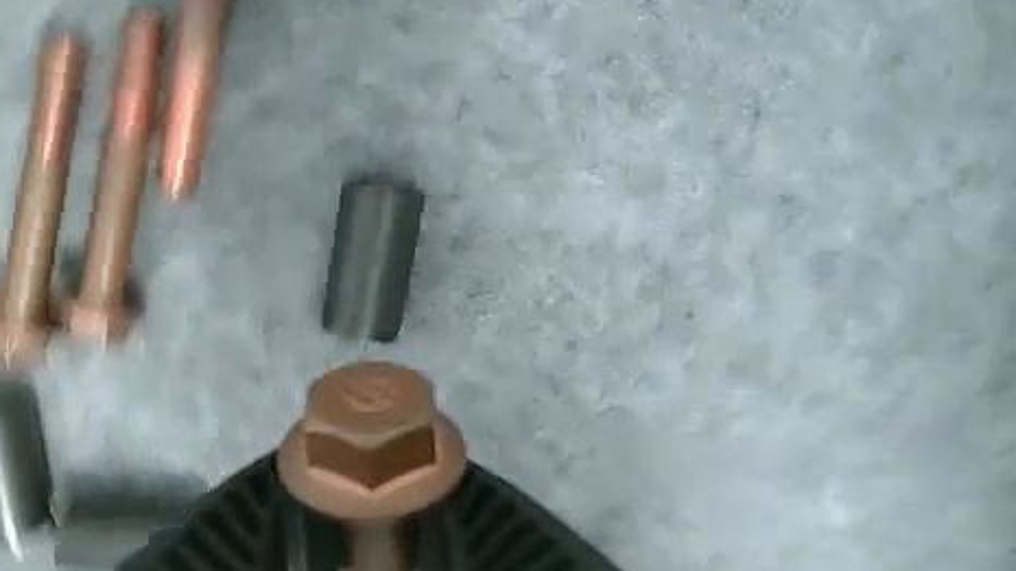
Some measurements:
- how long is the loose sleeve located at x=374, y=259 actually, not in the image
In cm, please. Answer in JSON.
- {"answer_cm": 3.5}
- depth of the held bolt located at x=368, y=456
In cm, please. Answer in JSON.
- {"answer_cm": 10.6}
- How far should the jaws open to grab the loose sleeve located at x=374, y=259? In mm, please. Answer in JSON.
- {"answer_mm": 18}
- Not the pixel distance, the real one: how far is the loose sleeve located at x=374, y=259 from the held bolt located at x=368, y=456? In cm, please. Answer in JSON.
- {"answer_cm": 10.6}
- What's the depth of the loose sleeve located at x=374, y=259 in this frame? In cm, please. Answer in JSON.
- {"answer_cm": 20.9}
